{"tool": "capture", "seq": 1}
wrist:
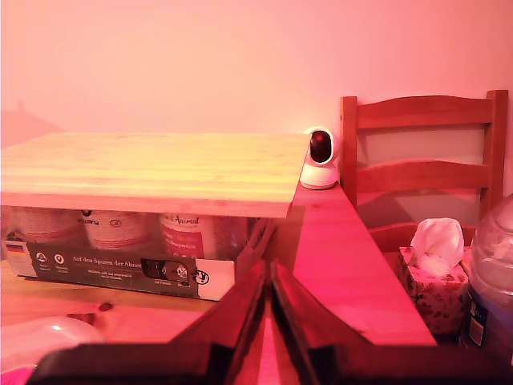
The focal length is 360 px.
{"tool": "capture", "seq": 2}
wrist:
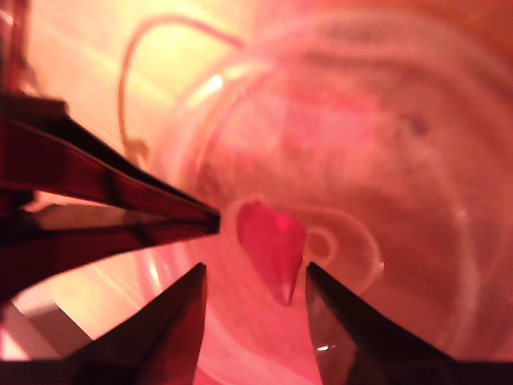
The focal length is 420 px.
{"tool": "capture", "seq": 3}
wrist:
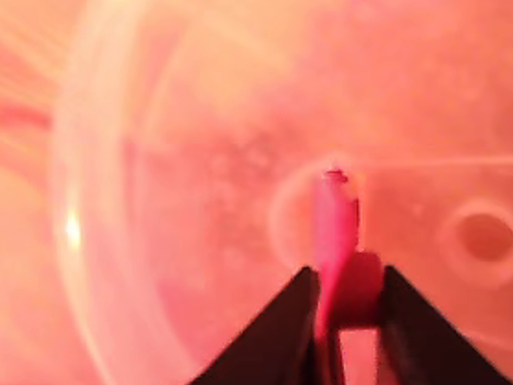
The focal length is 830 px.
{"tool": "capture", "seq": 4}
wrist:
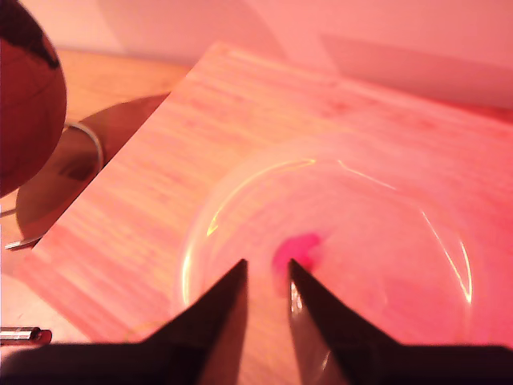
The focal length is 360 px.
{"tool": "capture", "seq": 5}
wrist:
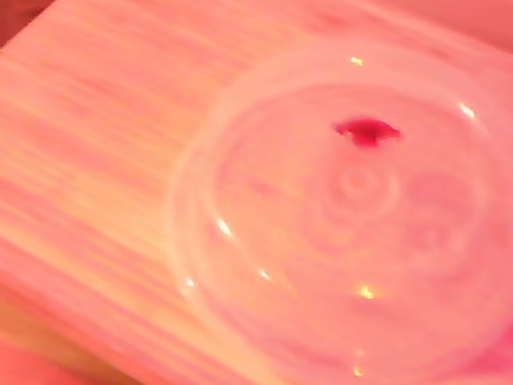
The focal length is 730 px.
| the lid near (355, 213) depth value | 35.6 cm |
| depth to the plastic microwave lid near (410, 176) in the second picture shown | 18.2 cm |
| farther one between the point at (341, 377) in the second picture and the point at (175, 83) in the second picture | the point at (175, 83) in the second picture |
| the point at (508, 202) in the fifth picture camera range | 35.9 cm |
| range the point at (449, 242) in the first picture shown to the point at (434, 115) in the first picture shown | 35.1 cm |
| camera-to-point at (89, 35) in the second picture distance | 25.8 cm |
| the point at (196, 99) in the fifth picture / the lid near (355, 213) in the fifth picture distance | 12.4 cm |
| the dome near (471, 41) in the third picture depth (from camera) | 20.1 cm |
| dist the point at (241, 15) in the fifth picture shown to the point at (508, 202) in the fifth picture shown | 20.7 cm |
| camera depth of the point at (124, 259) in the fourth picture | 27.1 cm |
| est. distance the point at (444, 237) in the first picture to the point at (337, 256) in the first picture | 20.0 cm |
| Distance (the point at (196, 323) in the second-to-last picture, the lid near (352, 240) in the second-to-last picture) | 17.8 cm |
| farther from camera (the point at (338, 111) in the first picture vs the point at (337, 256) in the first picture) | the point at (338, 111) in the first picture |
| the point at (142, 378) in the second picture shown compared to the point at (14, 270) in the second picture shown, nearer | the point at (142, 378) in the second picture shown |
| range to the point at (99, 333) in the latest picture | 33.4 cm |
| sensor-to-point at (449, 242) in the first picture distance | 55.8 cm |
